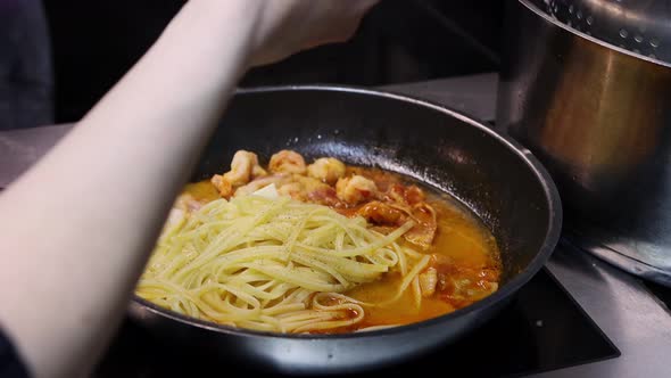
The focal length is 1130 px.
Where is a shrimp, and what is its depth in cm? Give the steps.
Position in the image: (238, 173)
Opposite edges: (217, 189), (257, 157)
Apparent span = √((257 - 217)² + (189 - 157)²) = 51 px
True span ≈ 3.6 cm
Distance from the camera = focal length · true span / apparent span = 1130 · 3.6 / 51 = 79.8 cm
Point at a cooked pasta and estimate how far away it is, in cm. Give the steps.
Position in the image: (275, 264)
Opposite edges: (148, 264), (425, 264)
Apparent span = 425 - 148 = 277 px
True span ≈ 17.5 cm
Distance from the camera = focal length · true span / apparent span = 1130 · 17.5 / 277 = 71.4 cm
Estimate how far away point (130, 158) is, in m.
0.464
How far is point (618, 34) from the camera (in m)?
0.713
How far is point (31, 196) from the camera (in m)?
0.452
